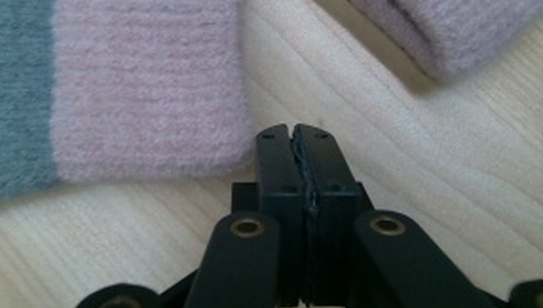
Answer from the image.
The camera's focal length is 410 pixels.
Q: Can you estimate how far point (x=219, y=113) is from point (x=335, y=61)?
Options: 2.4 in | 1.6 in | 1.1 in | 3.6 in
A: 1.6 in
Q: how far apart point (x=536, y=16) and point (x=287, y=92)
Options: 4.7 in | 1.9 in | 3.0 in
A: 3.0 in
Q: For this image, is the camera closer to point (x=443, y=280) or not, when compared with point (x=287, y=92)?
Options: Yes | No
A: Yes
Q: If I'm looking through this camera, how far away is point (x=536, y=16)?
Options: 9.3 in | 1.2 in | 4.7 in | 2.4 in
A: 4.7 in
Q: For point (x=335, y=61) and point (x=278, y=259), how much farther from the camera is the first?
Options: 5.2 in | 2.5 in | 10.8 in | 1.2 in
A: 2.5 in
